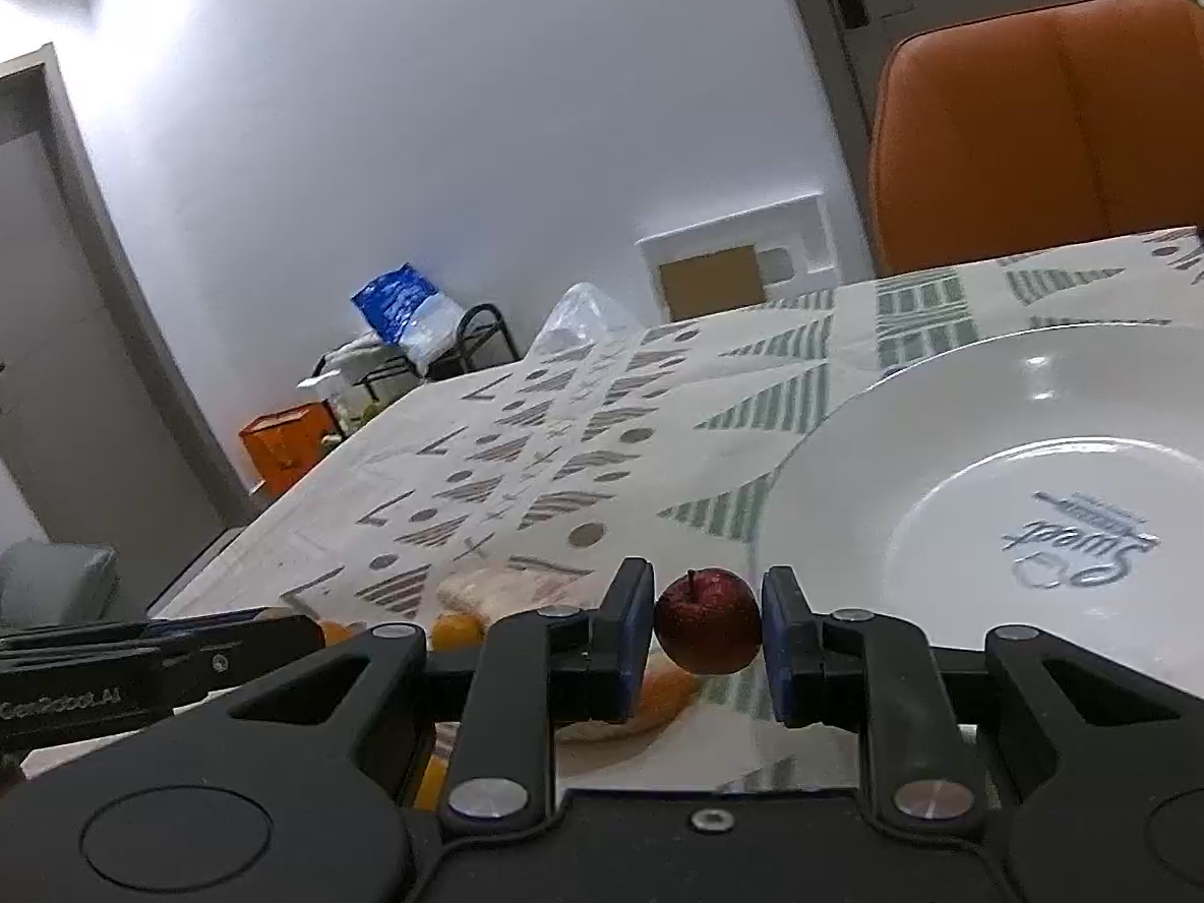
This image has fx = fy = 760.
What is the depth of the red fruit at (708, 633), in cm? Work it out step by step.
Real size ≈ 1.8 cm
Opposite edges: (708, 568), (708, 673)
Size in the image = 673 − 568 = 105 px
Distance from the camera = focal length × real size ÷ size in the image = 760 × 1.8 ÷ 105 = 13.0 cm
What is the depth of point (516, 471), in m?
0.436
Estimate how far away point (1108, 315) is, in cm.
36.1
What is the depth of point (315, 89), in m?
1.818
